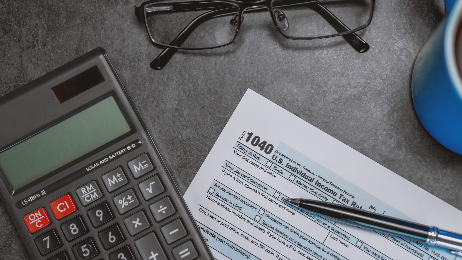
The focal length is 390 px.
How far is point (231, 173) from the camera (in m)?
0.215
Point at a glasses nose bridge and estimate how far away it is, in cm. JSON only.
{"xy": [255, 5], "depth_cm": 21.8}
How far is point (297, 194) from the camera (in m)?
0.214
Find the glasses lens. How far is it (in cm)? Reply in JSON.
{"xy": [193, 22], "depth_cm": 22.1}
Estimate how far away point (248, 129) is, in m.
0.216
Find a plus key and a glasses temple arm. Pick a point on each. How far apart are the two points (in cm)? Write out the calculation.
Plus key: pixel (153, 255), depth ≈ 19.8 cm
Glasses temple arm: pixel (341, 28), depth ≈ 21.9 cm
Gap in the image plane ≈ 15.6 cm
Depth gap = 21.9 - 19.8 = 2.1 cm
Total distance = sqrt(gap in the image plane^2 + depth gap^2) = sqrt(15.6^2 + 2.1^2) = 15.7 cm
